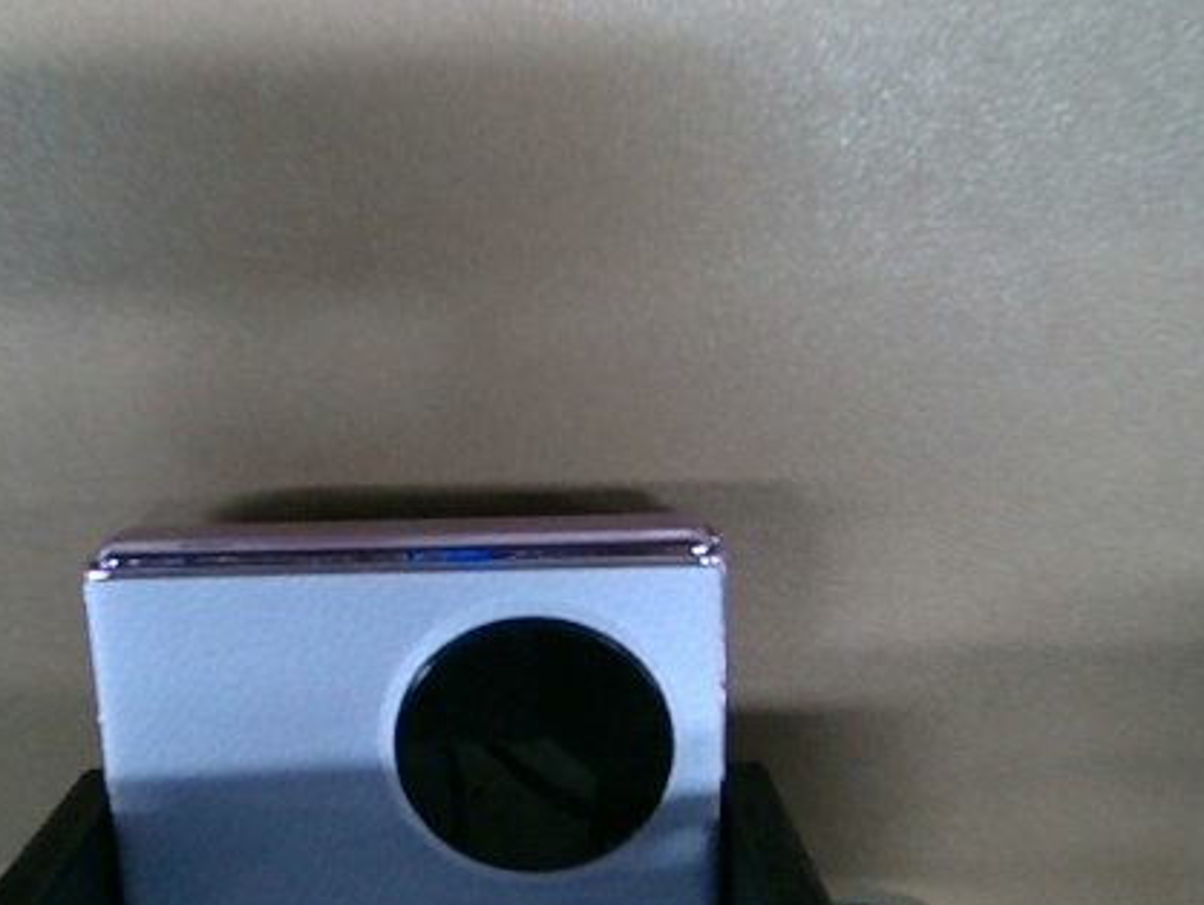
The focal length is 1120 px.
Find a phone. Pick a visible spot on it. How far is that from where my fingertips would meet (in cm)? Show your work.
Where the fingertips would meet: pixel (426, 799), depth ≈ 16.4 cm
Phone: pixel (413, 750), depth ≈ 12.9 cm
Forward = object depth − fingertip depth = 12.9 − 16.4 = -3.5 cm
Right of the fingertips ≈ 0.1 cm
Down from the fingertips ≈ -1.9 cm
Straight-line distance = √(forward² + right² + down²) = √((-3.5)² + 0.1² + (-1.9)²) = 4.0 cm
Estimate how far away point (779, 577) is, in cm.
14.6
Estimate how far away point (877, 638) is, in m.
0.147
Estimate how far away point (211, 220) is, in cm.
14.1
